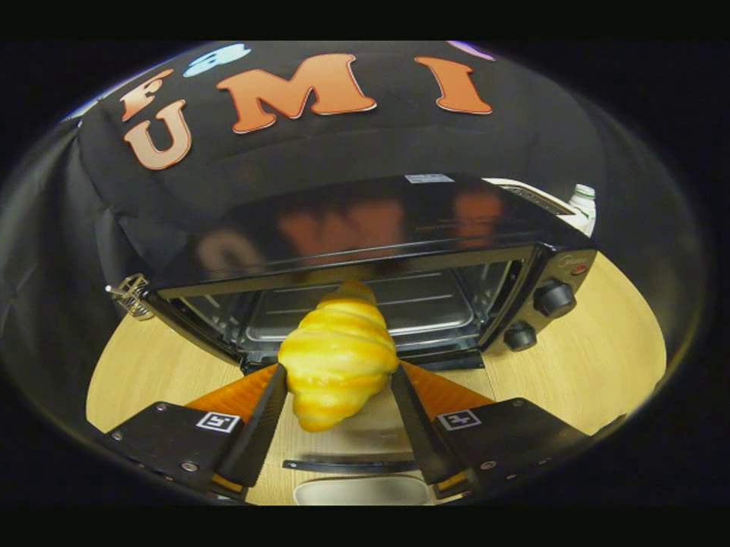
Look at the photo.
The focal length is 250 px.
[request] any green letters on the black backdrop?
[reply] No, I don't see any green letters on it.
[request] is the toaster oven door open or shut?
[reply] The toaster oven door is open.
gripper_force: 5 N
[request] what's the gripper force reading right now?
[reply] The gripper force reads 5 N.
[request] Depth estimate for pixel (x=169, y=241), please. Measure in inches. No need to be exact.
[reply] It's about 30 inches away.
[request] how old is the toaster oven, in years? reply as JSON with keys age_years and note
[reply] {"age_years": null, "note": "can't tell the oven's age from a photo"}
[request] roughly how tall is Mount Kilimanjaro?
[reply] About 5,895 m
